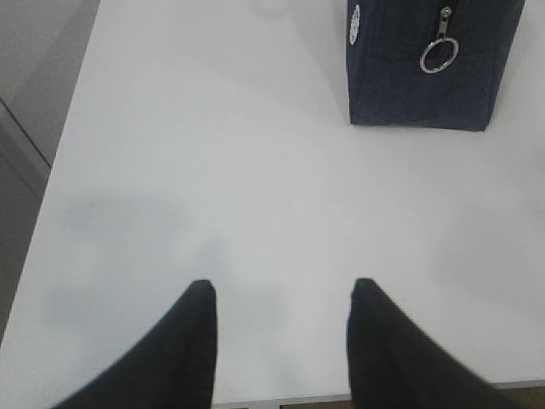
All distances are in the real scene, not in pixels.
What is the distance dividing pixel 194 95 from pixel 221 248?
0.188 meters

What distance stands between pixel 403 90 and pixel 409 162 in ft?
0.207

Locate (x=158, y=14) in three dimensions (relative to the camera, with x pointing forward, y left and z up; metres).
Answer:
(0.601, 0.139, 0.230)

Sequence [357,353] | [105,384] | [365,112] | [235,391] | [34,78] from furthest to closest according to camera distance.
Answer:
1. [34,78]
2. [365,112]
3. [235,391]
4. [357,353]
5. [105,384]

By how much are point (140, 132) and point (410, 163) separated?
0.259 m

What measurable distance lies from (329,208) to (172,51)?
276 mm

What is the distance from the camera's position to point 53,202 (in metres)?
0.452

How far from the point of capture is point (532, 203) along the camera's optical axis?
40.0 cm

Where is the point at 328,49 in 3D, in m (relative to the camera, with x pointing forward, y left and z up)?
(0.532, -0.061, 0.167)

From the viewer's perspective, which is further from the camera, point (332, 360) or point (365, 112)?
point (365, 112)

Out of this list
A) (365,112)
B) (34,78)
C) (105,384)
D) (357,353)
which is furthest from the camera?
(34,78)

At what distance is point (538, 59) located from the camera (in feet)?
1.605

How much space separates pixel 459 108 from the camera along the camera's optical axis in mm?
428

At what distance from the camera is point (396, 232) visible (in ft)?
1.308

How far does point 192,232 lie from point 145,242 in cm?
4.0

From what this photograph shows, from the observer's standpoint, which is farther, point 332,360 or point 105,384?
point 332,360

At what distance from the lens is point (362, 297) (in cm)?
10.8

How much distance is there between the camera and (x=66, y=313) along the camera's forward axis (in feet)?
1.277

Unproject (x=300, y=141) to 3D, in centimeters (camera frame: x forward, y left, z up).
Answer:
(46.3, -2.6, 5.8)

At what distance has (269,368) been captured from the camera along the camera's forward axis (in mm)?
350

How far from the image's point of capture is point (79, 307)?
0.391m

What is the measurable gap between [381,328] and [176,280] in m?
0.319

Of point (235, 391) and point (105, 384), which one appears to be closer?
point (105, 384)
